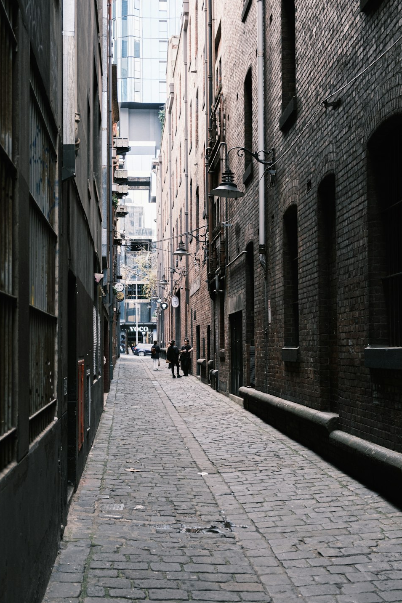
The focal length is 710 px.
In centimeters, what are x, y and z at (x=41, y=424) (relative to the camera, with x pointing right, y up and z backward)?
(-102, -79, -458)

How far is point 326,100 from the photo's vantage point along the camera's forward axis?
901 centimetres

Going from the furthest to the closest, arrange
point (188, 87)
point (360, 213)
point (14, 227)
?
point (188, 87), point (360, 213), point (14, 227)

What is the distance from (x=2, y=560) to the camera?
3.01m

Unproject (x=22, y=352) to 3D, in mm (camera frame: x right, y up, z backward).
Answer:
(-908, -259, -3641)

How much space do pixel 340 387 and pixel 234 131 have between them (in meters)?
10.6

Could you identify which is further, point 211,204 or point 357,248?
point 211,204

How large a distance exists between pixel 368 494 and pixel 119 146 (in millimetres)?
29061

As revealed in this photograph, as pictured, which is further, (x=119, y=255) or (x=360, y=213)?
(x=119, y=255)

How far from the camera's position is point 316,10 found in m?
9.75

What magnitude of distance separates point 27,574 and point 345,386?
533cm

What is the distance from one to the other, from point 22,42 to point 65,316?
2884 millimetres

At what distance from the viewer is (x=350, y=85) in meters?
8.23

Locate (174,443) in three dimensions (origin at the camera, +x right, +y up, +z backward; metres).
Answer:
(-0.40, -2.18, -10.98)

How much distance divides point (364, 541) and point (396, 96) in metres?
4.06

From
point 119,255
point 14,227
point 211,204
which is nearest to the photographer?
point 14,227

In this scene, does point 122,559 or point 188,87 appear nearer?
point 122,559

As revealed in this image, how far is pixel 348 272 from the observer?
8.31 metres

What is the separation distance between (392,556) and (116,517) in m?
2.51

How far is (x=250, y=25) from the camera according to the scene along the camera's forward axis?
15.0 meters

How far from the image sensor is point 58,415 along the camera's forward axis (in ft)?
18.0

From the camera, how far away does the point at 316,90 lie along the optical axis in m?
9.76

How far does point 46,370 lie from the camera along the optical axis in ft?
16.1
